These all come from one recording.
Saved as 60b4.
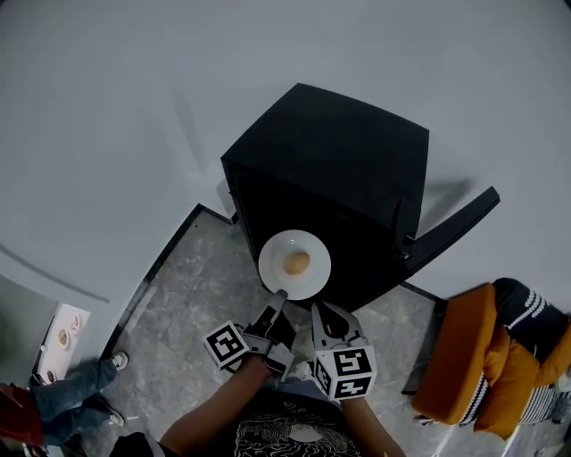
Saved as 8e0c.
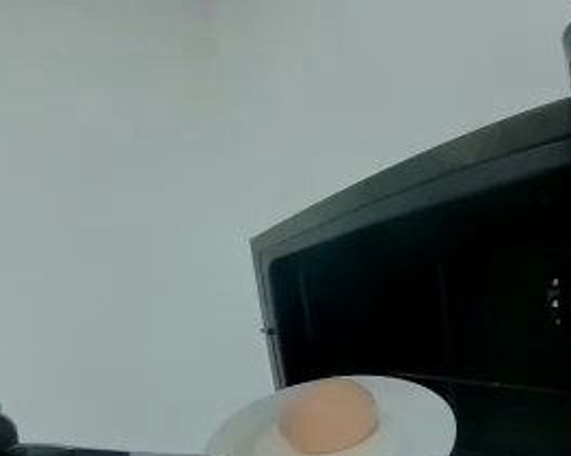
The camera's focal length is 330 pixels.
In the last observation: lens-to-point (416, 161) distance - 8.2in.
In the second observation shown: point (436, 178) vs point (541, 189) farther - Point (436, 178).
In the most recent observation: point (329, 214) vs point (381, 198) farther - Point (329, 214).
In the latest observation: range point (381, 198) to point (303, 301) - 7.6in.
